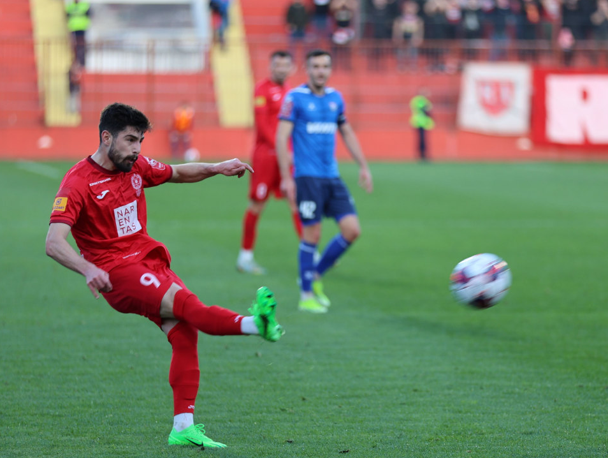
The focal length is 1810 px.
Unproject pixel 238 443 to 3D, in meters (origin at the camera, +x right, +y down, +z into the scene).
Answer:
(-0.33, 1.07, 9.02)

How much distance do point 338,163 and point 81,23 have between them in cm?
984

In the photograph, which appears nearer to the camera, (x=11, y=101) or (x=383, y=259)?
(x=383, y=259)

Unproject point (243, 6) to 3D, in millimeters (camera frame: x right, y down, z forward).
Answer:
(-2136, -7795, 63661)

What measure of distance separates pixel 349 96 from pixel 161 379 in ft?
145

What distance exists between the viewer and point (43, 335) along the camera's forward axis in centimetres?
1357

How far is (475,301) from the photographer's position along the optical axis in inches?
432

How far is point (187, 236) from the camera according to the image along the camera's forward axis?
945 inches

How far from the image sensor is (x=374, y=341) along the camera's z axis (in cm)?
1340

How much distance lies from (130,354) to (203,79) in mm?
42501

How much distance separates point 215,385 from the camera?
11.1m

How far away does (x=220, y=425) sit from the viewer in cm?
963

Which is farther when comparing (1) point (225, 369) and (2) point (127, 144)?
(1) point (225, 369)

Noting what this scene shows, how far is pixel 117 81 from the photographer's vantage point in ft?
173

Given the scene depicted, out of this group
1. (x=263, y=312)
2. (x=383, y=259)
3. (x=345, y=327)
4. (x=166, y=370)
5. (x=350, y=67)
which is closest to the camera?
(x=263, y=312)

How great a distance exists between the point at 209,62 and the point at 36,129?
726 cm

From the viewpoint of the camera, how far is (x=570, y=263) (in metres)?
20.3

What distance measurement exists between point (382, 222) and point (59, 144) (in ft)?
77.0

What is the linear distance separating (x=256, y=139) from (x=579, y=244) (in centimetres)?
534

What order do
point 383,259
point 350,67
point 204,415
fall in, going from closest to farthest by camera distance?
point 204,415
point 383,259
point 350,67

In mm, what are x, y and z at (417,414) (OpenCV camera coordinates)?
(626, 1022, 9975)

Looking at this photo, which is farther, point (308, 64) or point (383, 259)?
point (383, 259)

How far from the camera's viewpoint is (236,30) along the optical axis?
6191cm
